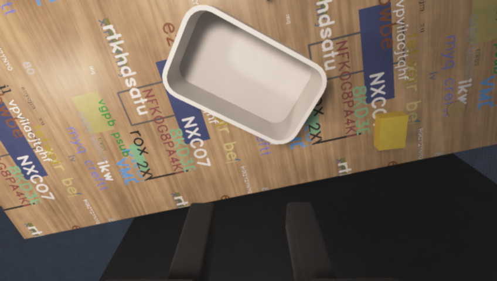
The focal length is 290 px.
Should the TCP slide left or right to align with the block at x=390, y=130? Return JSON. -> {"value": "right"}
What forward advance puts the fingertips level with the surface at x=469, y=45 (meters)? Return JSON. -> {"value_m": 0.313}
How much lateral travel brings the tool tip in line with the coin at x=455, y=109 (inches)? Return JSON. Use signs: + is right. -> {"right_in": 11.4}
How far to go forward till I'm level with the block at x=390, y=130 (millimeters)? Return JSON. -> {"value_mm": 297}
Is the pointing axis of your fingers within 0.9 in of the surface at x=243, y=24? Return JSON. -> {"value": false}
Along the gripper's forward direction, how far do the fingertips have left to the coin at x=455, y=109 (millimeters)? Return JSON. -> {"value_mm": 313}
